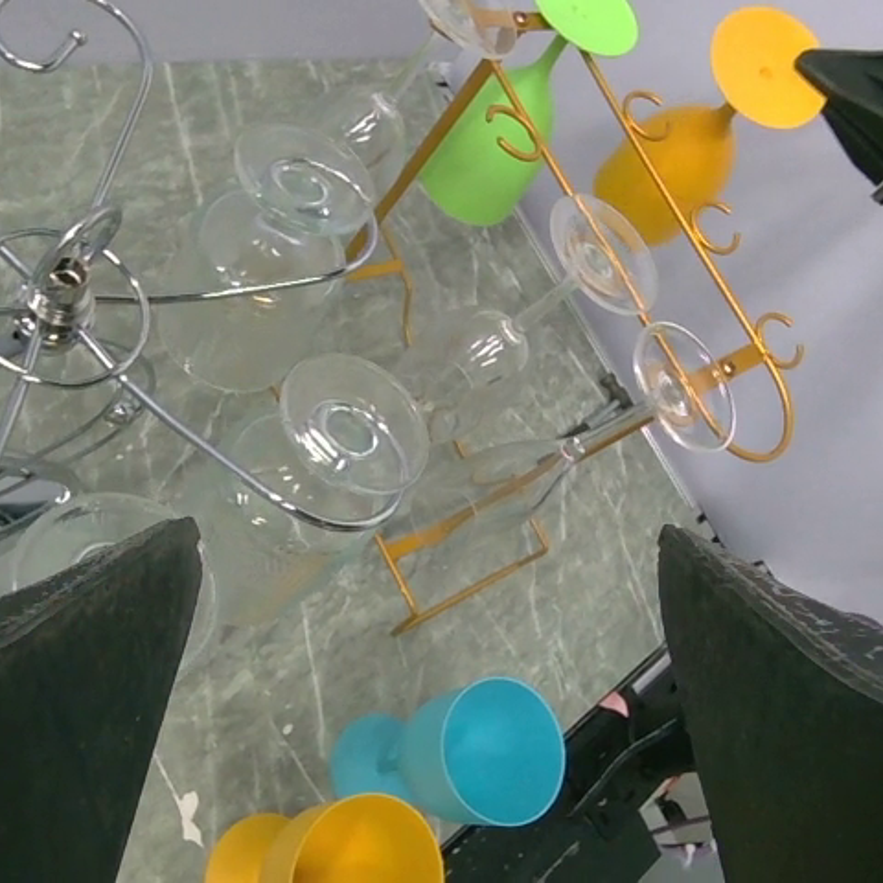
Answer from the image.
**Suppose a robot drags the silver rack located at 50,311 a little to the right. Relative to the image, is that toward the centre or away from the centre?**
Toward the centre

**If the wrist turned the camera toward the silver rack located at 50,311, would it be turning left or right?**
Left

